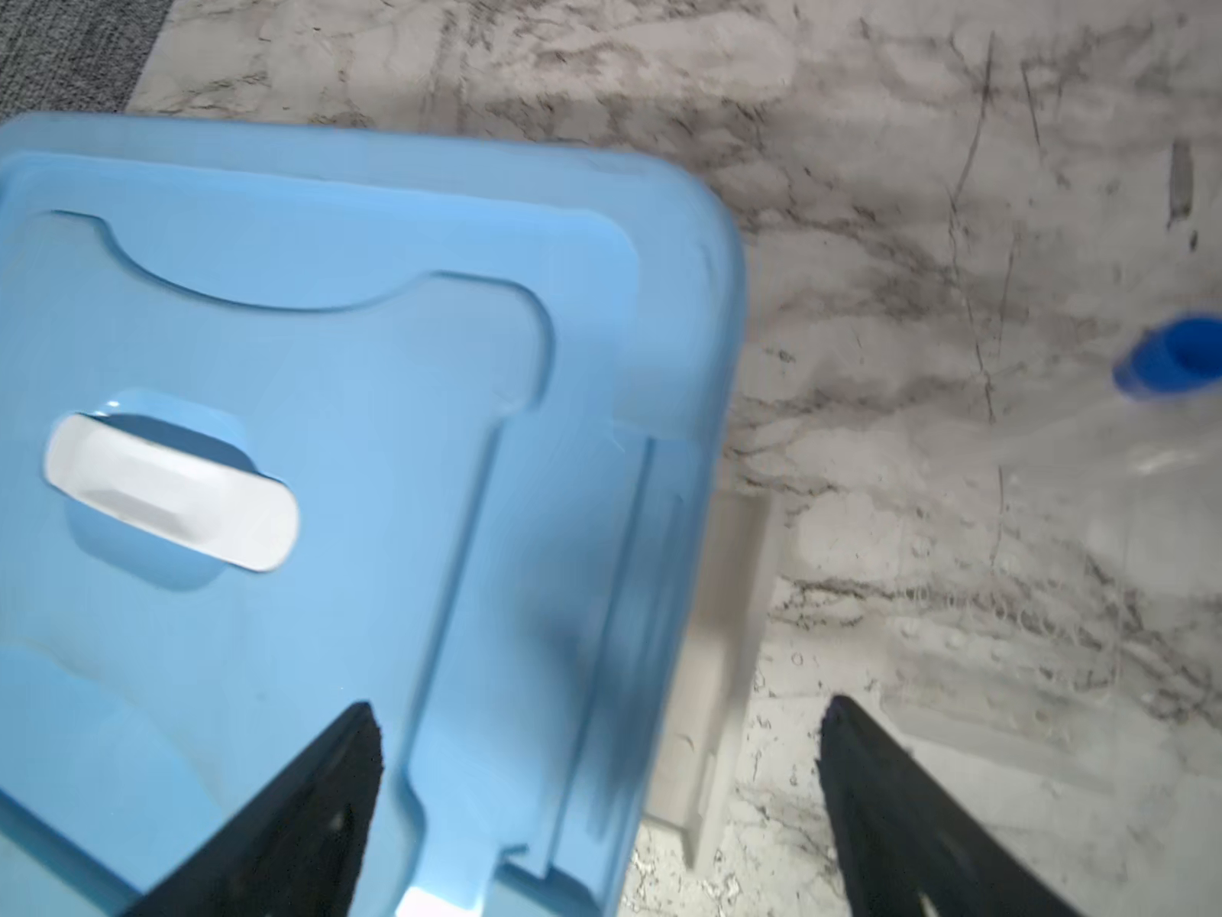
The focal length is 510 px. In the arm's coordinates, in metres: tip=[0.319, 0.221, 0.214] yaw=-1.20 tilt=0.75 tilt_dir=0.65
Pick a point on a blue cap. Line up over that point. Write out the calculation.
Blue cap: at (1180, 352)
Where the gripper would land: (610, 705)
Offset right in the picture ≈ 0.129 m
Offset up in the picture ≈ 0.071 m
Picture right, in the arm's axes = (cos(yaw), sin(yaw)) = (cos(-1.20), sin(-1.20)) = (0.362, -0.932)
Picture up, in the arm's axes = (-sin(yaw), cos(yaw)) = (0.932, 0.362)
Move = offset right × picture right + offset up × picture up = 0.129 × (0.362, -0.932) + 0.071 × (0.932, 0.362) = (0.113, -0.095) m
Target = tip + move = (0.319, 0.221) + (0.113, -0.095) = (0.432, 0.126) m
Distance to move = √(0.113² + (-0.095)²) = 0.148 m
Lined up to begin with (within 0.02 m)? 0.148 ≥ 0.02, so no
